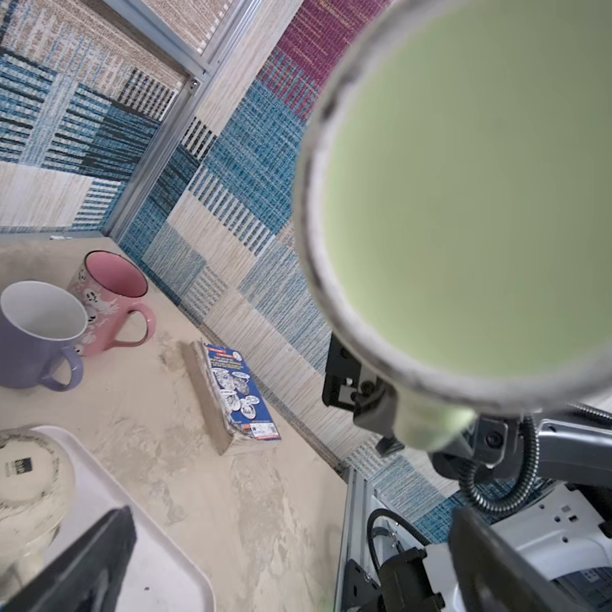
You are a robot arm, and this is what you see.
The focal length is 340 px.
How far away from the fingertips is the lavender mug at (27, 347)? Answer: Something like 37.7 cm.
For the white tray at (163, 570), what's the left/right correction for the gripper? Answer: About 13.5 cm to the left, I think.
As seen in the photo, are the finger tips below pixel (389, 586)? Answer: Nope.
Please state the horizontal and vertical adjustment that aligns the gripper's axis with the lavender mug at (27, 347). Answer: The gripper should go 27.5 cm to the left and 11.5 cm down.
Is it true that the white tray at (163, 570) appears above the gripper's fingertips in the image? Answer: Nope.
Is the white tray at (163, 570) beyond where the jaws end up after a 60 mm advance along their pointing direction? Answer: yep
